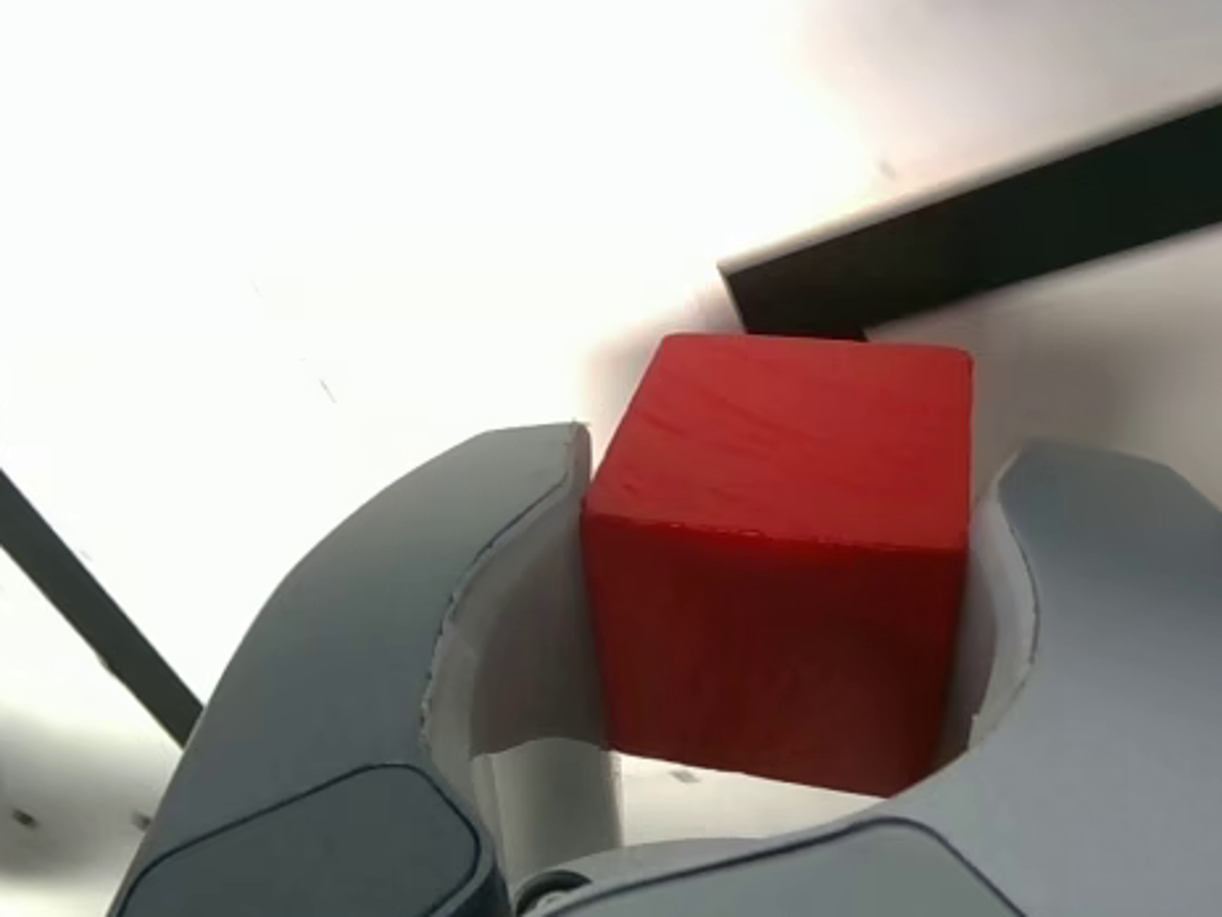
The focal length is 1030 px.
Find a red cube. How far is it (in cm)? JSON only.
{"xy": [778, 496], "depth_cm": 10.5}
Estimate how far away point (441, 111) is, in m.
0.158
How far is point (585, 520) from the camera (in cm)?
10.6
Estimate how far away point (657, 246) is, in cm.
16.3
